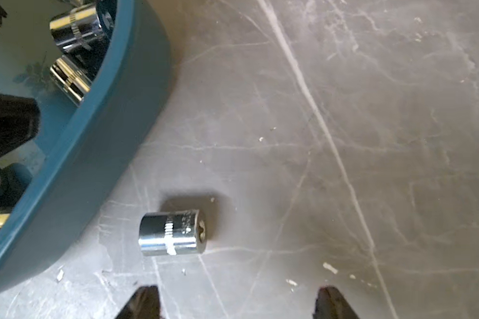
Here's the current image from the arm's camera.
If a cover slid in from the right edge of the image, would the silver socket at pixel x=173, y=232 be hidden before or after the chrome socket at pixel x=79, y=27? before
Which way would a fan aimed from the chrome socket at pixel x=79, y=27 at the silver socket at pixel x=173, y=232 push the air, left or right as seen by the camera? right
